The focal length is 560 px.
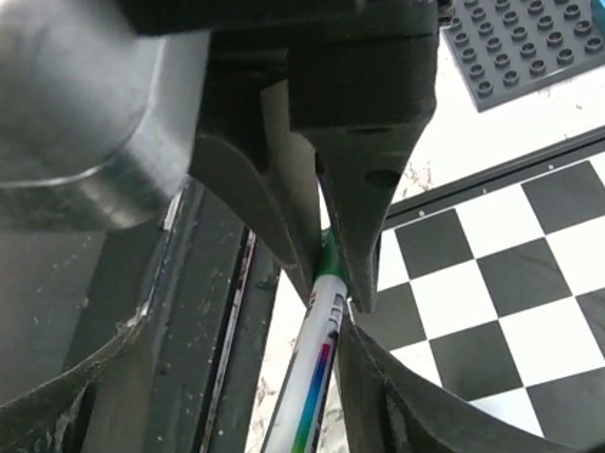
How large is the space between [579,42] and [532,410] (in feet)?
0.754

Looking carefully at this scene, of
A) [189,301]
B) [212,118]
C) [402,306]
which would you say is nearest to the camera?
[212,118]

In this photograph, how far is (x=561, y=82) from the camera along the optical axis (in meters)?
0.360

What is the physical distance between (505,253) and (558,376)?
68 mm

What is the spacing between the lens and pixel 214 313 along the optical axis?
0.371 m

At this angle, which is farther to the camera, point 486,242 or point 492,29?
point 492,29

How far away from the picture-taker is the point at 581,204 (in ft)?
0.965

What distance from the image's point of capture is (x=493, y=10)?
39.8 centimetres

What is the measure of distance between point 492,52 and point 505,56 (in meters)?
0.011

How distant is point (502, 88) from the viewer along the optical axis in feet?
1.193

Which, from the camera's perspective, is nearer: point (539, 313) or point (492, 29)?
point (539, 313)

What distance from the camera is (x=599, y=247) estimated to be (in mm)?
279

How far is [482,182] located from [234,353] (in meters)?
0.181

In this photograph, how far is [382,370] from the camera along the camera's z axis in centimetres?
10.8

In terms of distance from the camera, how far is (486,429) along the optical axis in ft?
0.256

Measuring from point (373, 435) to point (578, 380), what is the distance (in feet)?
0.612

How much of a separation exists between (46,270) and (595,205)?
39.5 cm

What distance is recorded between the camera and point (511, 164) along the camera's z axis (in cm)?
31.9

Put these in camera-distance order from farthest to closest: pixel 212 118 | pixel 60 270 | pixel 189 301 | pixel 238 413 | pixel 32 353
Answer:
pixel 60 270 → pixel 32 353 → pixel 189 301 → pixel 238 413 → pixel 212 118

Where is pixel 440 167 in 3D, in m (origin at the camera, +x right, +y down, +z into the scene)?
(0.086, -0.037, 0.362)

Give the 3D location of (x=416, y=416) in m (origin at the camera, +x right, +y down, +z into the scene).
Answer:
(0.017, 0.028, 0.082)

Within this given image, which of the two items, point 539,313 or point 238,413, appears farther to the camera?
point 238,413

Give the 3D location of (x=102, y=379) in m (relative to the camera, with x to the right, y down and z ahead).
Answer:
(-0.038, 0.029, 0.102)
